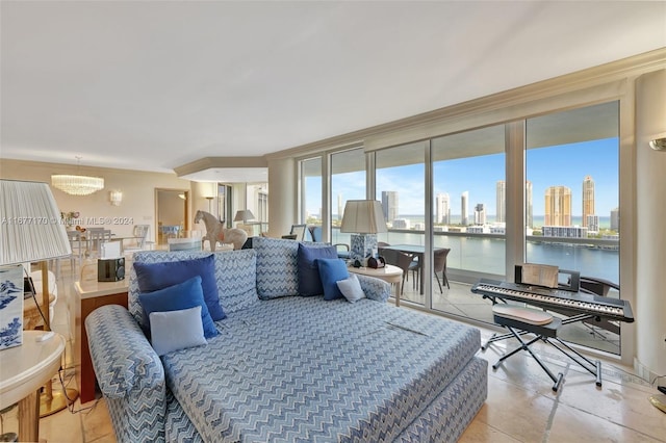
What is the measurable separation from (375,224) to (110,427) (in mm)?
2570

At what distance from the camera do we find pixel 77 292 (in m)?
2.13

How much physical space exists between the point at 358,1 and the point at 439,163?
2.48 meters

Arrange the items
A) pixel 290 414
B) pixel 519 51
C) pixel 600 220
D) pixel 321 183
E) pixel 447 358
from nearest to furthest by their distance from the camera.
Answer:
1. pixel 290 414
2. pixel 447 358
3. pixel 519 51
4. pixel 600 220
5. pixel 321 183

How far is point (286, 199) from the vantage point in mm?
5934

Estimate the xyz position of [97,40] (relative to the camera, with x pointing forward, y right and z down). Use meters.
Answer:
(2.08, -1.66, -1.28)

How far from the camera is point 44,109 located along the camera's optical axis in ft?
11.3

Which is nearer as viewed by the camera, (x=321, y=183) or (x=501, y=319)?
(x=501, y=319)

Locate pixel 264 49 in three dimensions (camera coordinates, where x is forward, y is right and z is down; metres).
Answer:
(2.21, -0.51, -1.29)

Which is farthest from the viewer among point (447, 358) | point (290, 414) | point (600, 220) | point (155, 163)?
point (155, 163)

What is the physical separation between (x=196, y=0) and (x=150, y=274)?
65.2 inches

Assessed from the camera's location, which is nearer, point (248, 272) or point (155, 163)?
point (248, 272)

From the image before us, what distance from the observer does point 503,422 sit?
73.0 inches

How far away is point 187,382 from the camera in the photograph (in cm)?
137

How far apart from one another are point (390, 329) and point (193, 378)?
1.21 meters

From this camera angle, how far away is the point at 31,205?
48.5 inches

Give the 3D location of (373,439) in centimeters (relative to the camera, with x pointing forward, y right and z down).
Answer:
(114, 15, 84)

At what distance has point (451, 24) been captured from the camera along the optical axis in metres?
1.90

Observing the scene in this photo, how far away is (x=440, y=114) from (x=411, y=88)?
0.75 metres

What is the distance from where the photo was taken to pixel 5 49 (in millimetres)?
2189

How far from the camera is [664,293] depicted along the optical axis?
2133 mm

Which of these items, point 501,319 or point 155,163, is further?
point 155,163

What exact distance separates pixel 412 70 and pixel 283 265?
2.03 m
